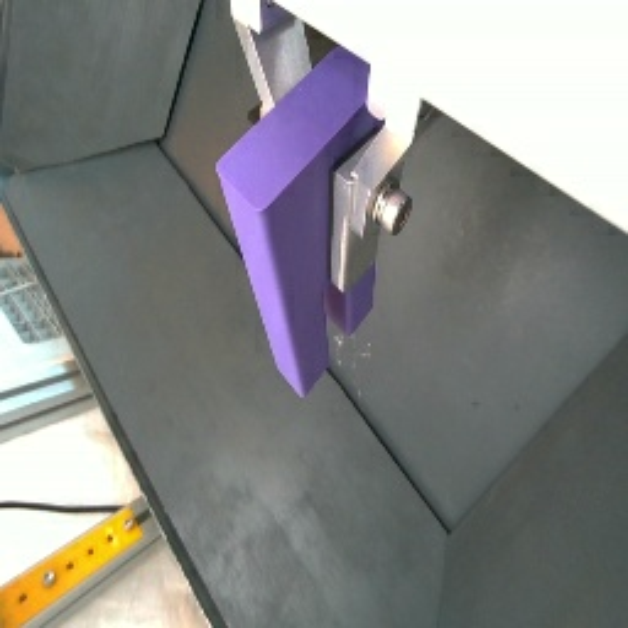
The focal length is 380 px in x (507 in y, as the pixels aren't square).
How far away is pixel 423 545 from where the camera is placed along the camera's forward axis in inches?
14.42

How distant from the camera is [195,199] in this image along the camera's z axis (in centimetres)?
51.6

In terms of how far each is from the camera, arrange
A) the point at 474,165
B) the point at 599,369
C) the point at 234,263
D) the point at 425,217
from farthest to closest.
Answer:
1. the point at 234,263
2. the point at 425,217
3. the point at 474,165
4. the point at 599,369

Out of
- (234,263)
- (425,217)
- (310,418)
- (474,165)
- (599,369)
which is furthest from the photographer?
(234,263)

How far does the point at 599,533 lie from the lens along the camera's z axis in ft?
0.827

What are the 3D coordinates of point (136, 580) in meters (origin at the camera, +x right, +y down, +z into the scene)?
(-0.193, 0.226, 0.428)

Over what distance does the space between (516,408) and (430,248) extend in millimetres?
129

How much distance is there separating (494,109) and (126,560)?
19.03 inches

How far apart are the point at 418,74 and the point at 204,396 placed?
1.279ft

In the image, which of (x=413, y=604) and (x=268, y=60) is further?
(x=413, y=604)

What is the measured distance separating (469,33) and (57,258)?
56.0 cm

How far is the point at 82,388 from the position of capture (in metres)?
0.492

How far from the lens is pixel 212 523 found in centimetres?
38.1

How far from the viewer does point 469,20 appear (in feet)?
0.204

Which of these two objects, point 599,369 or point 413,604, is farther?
point 413,604

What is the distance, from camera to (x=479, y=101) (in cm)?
6.6

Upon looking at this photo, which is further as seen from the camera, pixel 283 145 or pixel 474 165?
pixel 474 165

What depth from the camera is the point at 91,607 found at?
399 millimetres

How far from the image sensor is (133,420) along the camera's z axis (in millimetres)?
420

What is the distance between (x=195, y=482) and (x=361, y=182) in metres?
0.356

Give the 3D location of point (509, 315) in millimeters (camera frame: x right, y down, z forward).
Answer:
(174, 1, 327)

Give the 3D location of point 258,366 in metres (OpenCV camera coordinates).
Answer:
(-0.054, 0.045, 0.431)

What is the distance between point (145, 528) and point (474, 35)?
18.84 inches
